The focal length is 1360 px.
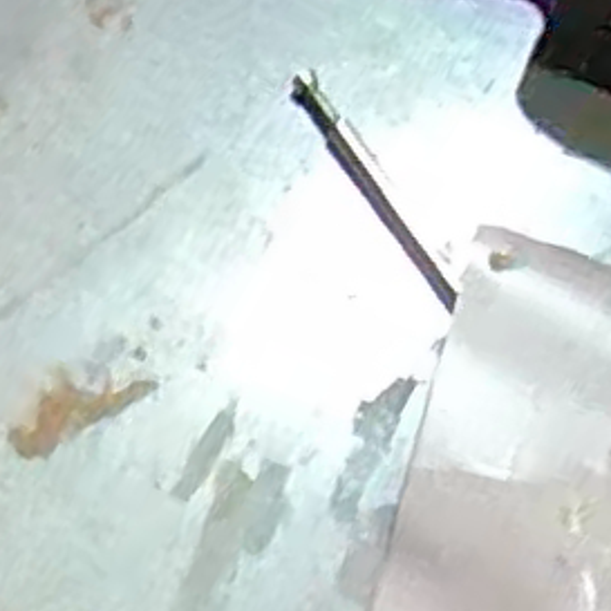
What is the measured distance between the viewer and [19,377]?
1.351ft

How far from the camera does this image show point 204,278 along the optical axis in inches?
16.60

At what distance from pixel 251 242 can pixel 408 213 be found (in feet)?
0.166

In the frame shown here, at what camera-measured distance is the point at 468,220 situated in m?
0.431

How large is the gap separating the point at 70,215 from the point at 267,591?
131mm

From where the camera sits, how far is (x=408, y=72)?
45.3cm

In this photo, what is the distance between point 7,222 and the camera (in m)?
0.429

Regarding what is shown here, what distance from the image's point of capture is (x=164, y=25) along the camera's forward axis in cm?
45.4

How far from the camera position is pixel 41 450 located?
16.04 inches

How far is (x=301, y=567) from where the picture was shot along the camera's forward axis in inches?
15.76

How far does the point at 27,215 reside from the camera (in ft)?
1.411

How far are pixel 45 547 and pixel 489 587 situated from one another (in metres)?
0.127

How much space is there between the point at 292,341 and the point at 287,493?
45 millimetres

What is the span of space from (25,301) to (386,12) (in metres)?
0.158

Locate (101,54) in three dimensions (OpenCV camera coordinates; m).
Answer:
(-0.069, -0.085, 0.450)

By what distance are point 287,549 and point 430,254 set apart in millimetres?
100

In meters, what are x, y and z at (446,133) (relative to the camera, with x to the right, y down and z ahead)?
(0.046, -0.057, 0.446)

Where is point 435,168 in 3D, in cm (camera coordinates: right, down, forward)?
(4.2, -4.4, 43.9)
